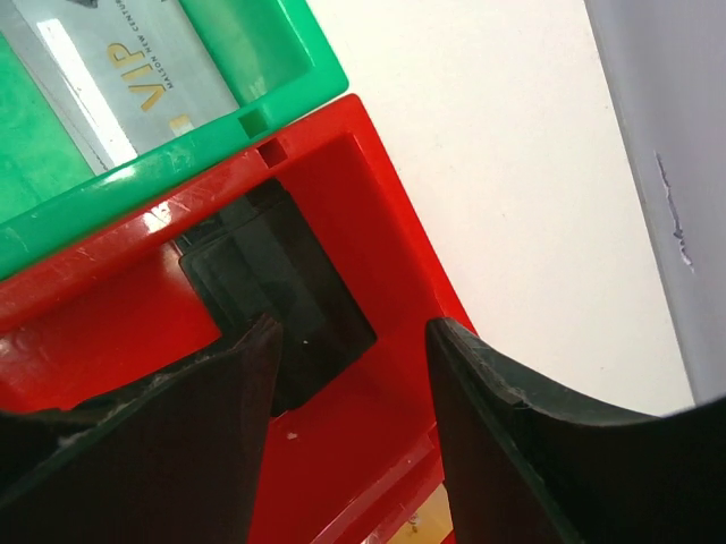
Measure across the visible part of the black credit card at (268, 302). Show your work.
Real size ≈ 5.8 cm
Endpoints: (223, 331), (331, 263)
Size in pixels = sqrt((331 - 223)^2 + (331 - 263)^2) = 128 px
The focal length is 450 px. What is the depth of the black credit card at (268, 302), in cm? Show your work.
Distance = focal length * real size / size in pixels = 450 * 5.8 / 128 = 20.4 cm
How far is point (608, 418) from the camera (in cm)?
6.1
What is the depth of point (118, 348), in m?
0.177
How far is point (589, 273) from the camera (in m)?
0.313
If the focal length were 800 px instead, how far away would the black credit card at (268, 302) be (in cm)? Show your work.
Distance = focal length * real size / size in pixels = 800 * 5.8 / 128 = 36.2 cm
